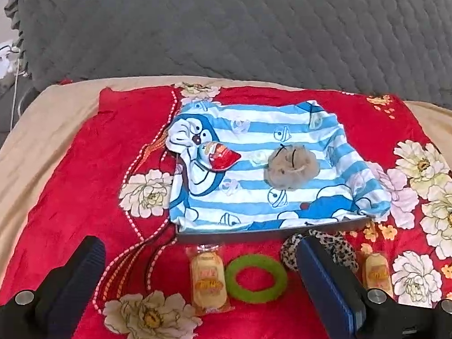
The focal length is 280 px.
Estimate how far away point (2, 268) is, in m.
0.32
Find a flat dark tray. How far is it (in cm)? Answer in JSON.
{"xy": [266, 234], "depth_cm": 37.5}
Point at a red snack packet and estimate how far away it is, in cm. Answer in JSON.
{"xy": [219, 157], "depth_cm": 45.2}
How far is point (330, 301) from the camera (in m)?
0.08
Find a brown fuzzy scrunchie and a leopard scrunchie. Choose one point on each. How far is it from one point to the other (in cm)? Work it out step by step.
Brown fuzzy scrunchie: at (291, 167), depth ≈ 44.2 cm
Leopard scrunchie: at (336, 247), depth ≈ 33.8 cm
Gap in the image plane ≈ 11.6 cm
Depth gap = 44.2 − 33.8 = 10.4 cm
Straight-line distance = √(gap in the image plane² + depth gap²) = √(11.6² + 10.4²) = 15.6 cm
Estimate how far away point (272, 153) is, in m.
0.50
